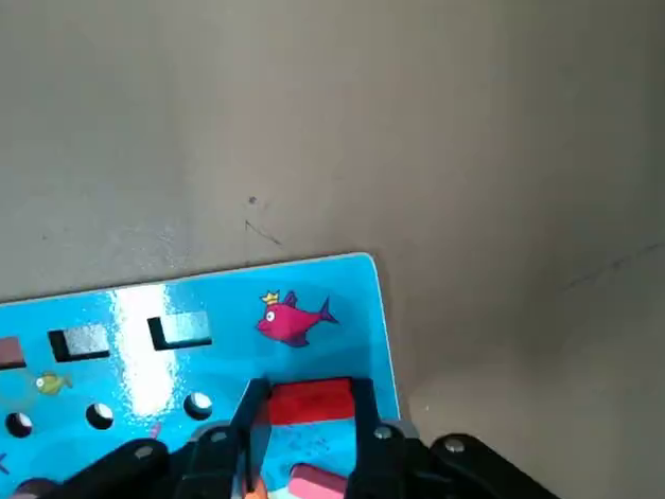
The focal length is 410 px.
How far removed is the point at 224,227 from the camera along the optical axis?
6.17 inches

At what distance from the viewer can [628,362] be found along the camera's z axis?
14.9 cm

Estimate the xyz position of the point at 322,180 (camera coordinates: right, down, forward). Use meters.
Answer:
(-0.003, -0.025, 0.150)

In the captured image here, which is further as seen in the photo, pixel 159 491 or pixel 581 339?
pixel 581 339

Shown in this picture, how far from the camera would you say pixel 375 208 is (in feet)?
0.491

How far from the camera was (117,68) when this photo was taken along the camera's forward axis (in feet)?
0.496

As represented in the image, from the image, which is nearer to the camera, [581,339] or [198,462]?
[198,462]

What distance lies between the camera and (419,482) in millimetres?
96

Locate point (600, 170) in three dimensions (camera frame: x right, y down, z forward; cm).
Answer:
(9.3, -2.7, 14.0)

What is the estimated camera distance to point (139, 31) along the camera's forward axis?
148mm

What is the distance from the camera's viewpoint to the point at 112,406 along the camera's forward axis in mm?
169

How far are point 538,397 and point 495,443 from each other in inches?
0.98

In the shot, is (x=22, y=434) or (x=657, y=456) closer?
(x=657, y=456)

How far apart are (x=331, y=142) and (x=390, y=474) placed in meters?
0.107

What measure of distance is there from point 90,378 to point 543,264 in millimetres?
183

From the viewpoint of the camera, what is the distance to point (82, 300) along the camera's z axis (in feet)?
0.535

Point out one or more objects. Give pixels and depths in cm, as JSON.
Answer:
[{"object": "blue field", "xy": [209, 315], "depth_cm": 15.8}]

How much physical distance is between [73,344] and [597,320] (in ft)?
0.668
